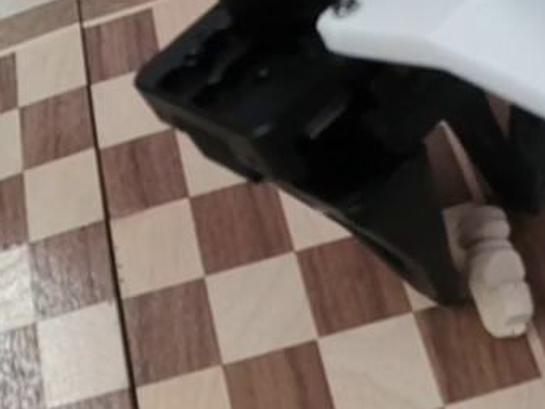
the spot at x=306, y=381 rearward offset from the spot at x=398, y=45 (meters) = 0.09
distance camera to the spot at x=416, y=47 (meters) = 0.14
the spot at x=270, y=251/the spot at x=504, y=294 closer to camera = spot at x=504, y=294
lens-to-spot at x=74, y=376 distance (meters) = 0.25
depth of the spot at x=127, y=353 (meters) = 0.25
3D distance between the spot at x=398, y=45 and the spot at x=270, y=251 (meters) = 0.12
